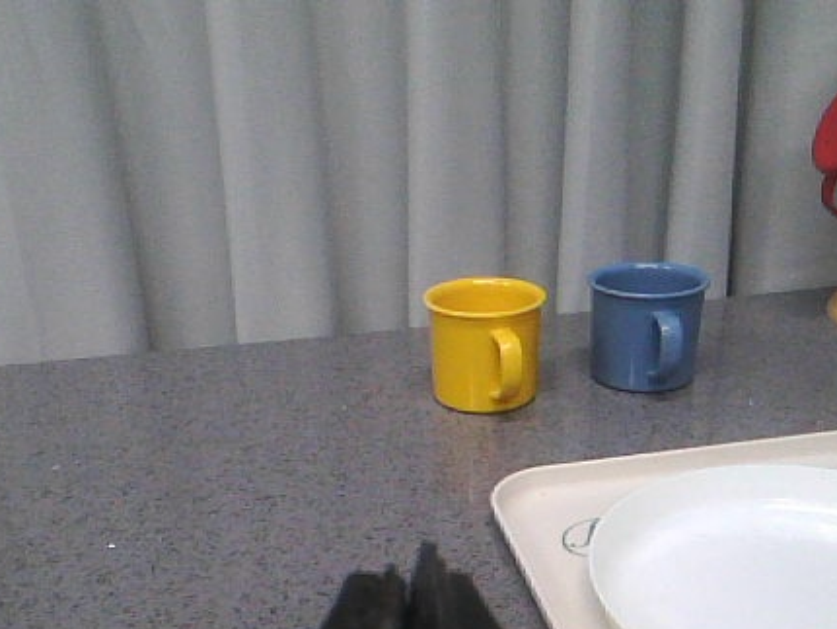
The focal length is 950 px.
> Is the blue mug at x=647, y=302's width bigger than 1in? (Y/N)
Y.
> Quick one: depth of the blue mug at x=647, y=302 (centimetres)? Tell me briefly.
The camera is separated from the blue mug at x=647, y=302 by 58.2cm.
